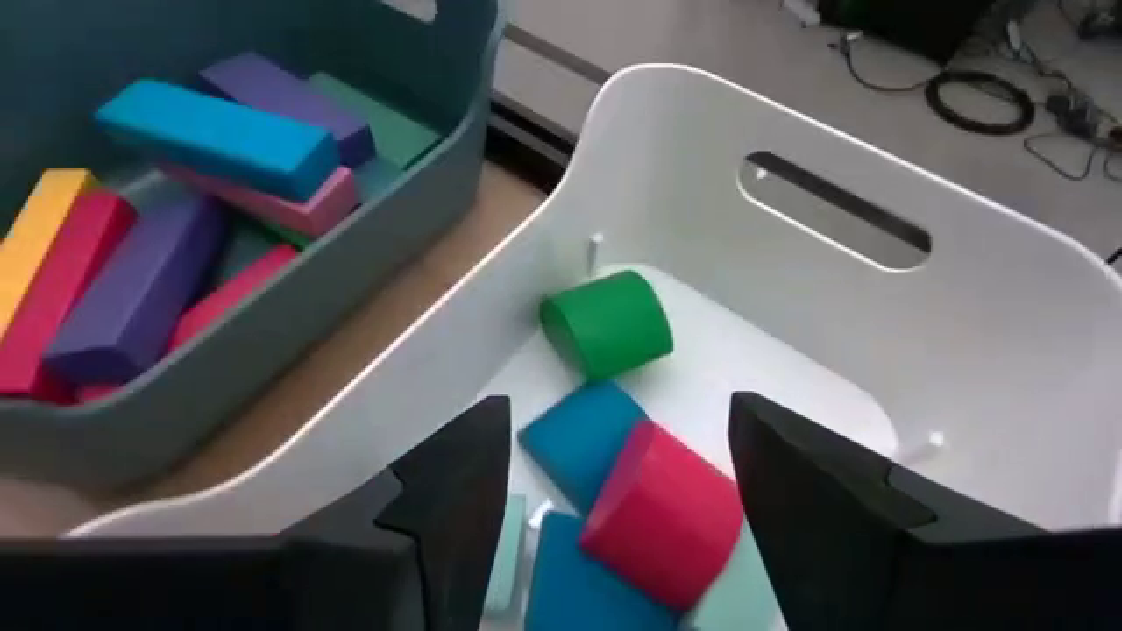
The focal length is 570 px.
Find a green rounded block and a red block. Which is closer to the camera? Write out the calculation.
Green rounded block: pixel (607, 328), depth ≈ 16.6 cm
Red block: pixel (667, 509), depth ≈ 13.1 cm
Compare the depths: 13.1 < 16.6
Closer to the camera: red block
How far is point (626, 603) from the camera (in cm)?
13.4
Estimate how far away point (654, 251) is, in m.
0.210
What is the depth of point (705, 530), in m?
0.131
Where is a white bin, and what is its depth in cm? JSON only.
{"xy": [703, 121], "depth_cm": 16.4}
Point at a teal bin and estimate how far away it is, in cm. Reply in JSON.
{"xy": [407, 198], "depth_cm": 17.9}
